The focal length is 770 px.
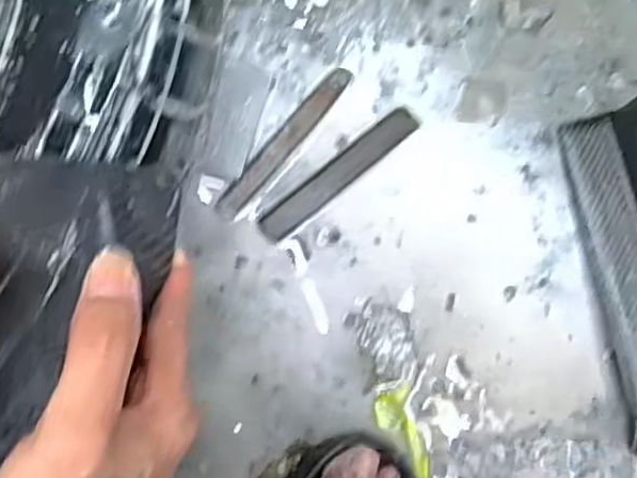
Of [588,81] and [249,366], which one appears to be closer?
[249,366]

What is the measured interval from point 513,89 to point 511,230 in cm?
11.1

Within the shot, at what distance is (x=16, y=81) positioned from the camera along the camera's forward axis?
323 mm

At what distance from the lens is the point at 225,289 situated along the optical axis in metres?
0.557

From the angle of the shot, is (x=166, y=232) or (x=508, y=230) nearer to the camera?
(x=166, y=232)

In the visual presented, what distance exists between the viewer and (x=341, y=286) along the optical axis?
0.572m

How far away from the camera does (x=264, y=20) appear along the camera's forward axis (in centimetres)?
57.0

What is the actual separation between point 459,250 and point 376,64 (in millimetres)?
154

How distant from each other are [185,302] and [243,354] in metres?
0.242

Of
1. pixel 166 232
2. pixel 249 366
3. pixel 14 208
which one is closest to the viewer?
pixel 14 208

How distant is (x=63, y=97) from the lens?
323 mm

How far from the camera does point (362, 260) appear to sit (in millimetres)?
576

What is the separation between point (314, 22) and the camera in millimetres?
578

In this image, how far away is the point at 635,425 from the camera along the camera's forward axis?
58.8 centimetres

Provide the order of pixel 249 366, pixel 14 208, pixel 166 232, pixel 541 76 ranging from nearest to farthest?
pixel 14 208 < pixel 166 232 < pixel 249 366 < pixel 541 76

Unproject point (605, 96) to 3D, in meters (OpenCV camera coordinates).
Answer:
(0.227, -0.113, 0.620)

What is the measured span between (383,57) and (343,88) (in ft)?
0.138

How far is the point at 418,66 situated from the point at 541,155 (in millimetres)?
119

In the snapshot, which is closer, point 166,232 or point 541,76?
point 166,232

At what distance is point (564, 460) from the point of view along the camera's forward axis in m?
0.594

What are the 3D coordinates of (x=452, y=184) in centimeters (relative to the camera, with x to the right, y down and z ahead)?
(10.3, -4.2, 59.5)

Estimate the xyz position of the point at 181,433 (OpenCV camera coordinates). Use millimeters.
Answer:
(-51, 73, 285)

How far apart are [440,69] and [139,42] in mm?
321
